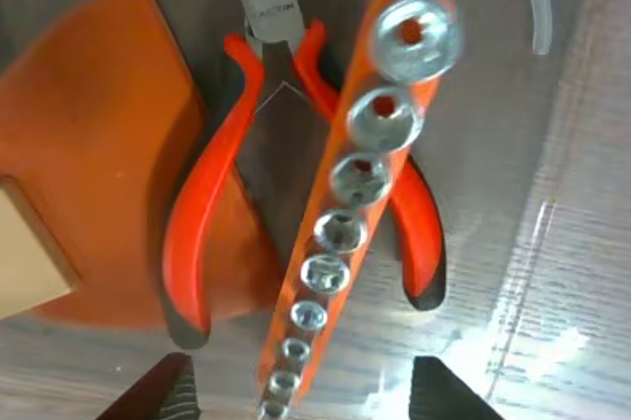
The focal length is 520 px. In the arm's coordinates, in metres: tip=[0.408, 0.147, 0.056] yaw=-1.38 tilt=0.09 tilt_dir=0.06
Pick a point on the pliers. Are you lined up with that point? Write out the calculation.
Pliers: at (274, 26)
Where the gripper would land: (294, 234)
Offset right in the image ≈ -0.005 m
Offset up in the image ≈ 0.059 m
Image right, in the arm's axes = (cos(yaw), sin(yaw)) = (cos(-1.38), sin(-1.38)) = (0.190, -0.982)
Image up, in the arm's axes = (-sin(yaw), cos(yaw)) = (0.982, 0.190)
Move = offset right × image right + offset up × image up = -0.005 × (0.190, -0.982) + 0.059 × (0.982, 0.190) = (0.057, 0.016) m
Target = tip + move = (0.408, 0.147) + (0.057, 0.016) = (0.465, 0.163) m
Length of the move = √(0.057² + 0.016²) = 0.059 m
Lined up (within 0.02 m)? 0.059 ≥ 0.02, so no
